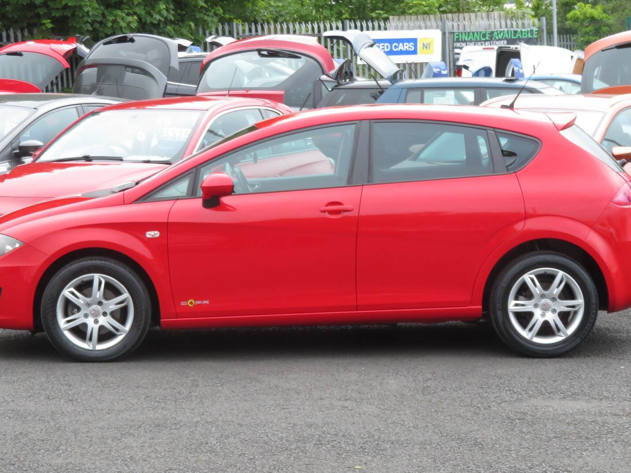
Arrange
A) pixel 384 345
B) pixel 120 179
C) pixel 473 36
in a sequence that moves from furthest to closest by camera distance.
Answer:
pixel 473 36 → pixel 120 179 → pixel 384 345

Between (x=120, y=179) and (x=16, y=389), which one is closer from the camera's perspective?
(x=16, y=389)

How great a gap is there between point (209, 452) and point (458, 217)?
2348 mm

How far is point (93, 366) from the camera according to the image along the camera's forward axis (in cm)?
623

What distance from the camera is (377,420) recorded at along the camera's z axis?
5160 mm

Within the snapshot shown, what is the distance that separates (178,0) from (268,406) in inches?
893

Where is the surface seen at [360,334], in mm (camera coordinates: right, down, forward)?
(312, 684, 7246)

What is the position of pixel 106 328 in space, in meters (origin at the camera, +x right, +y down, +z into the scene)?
(-1.27, 0.56, 6.32)

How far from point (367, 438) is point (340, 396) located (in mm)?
727

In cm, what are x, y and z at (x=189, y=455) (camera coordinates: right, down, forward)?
(-56, 98, 465)

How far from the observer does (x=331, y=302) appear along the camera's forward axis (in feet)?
20.7

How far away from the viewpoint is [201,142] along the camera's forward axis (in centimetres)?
912

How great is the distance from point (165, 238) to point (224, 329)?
4.60ft

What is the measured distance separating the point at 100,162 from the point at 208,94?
4.81m

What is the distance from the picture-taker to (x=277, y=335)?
724 cm

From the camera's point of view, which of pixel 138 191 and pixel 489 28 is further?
pixel 489 28

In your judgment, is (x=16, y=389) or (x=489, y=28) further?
(x=489, y=28)

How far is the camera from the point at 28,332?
7425 millimetres

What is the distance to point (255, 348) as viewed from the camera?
6.82m

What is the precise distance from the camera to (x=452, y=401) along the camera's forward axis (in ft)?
18.0

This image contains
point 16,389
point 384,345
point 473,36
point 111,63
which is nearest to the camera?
point 16,389

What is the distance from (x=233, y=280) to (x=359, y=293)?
2.52 feet

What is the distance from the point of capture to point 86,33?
24998mm
